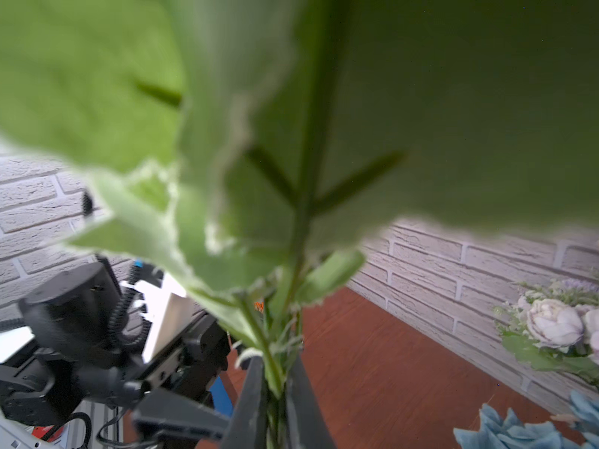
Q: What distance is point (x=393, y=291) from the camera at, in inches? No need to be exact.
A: Roughly 30 inches.
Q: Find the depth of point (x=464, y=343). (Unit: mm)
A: Roughly 647 millimetres.
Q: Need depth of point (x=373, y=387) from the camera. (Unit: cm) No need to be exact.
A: Roughly 58 centimetres.
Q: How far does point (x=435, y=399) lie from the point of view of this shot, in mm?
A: Roughly 554 millimetres.
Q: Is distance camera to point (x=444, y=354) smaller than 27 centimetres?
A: No.
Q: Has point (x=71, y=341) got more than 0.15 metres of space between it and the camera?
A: Yes.
